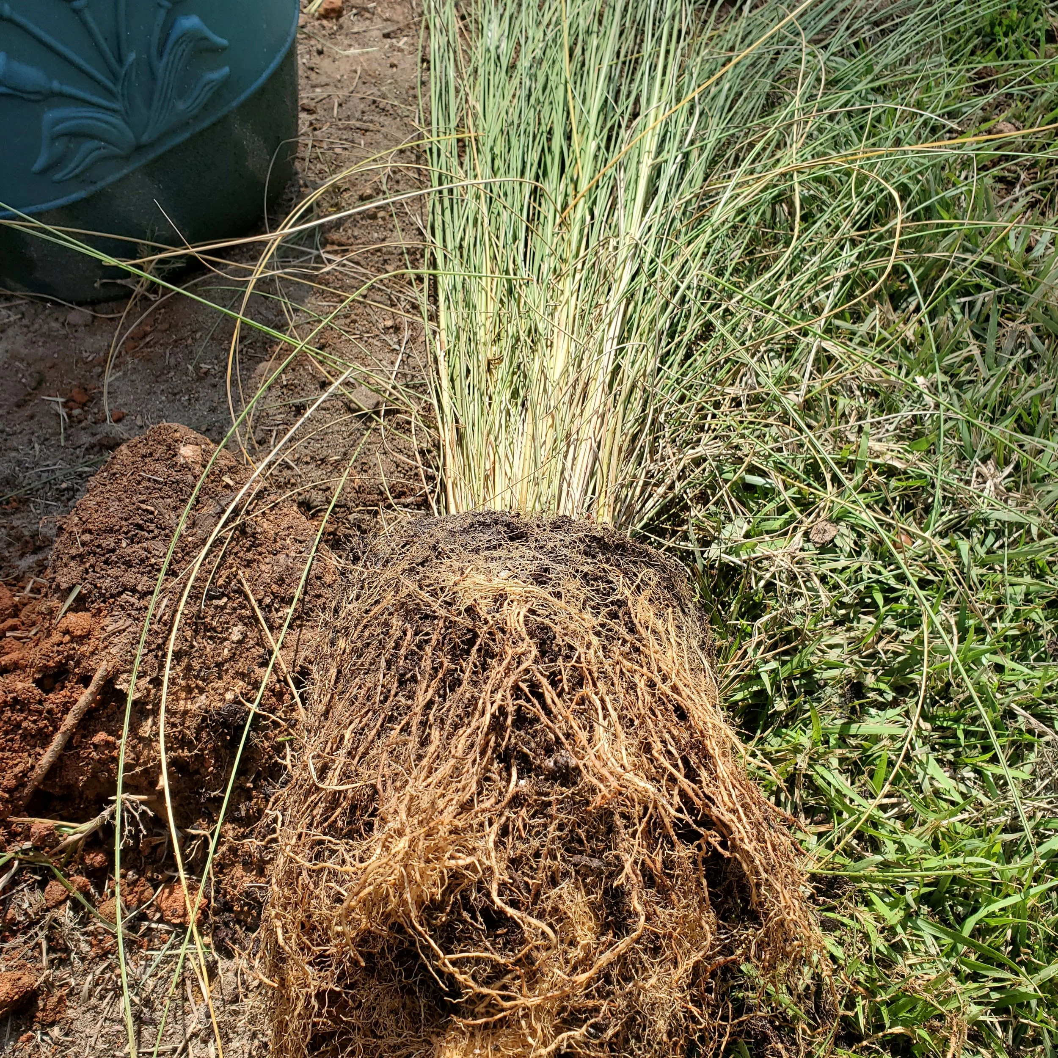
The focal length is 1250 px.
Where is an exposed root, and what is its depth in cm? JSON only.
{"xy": [525, 814], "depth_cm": 52.9}
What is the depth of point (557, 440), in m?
0.64
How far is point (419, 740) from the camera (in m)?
0.54
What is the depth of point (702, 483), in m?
0.69
